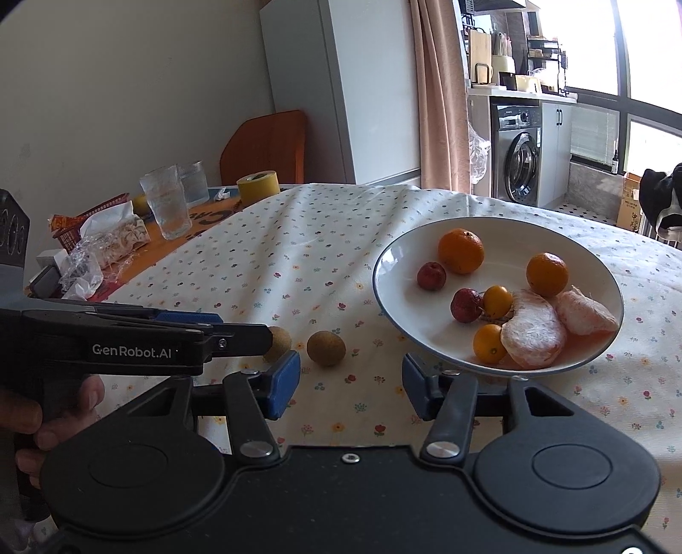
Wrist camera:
Q: Compared with the peeled segment at (533,337), does the yellow tape roll at (259,185) need the focus ring turned more toward minimum focus?
A: no
Q: Suppose a toy car drives from the peeled segment at (533,337) straight to the photo's left side. Does it have to cross the middle of the photo?
A: yes
Q: Drawing a vertical line through the yellow tape roll at (259,185), how many of the peeled segment at (533,337) and the yellow tape roll at (259,185) lie strictly to its left in the picture: one or none?
A: none
Q: In a top-to-bottom list of what's in the photo, would the yellow tape roll at (259,185) be placed ahead of the red fruit at (432,275)?
A: yes
Q: Suppose a depth-based mist overlay is applied to the picture. Which of the red fruit at (432,275) or the yellow tape roll at (259,185) would be hidden less by the mist?
A: the red fruit
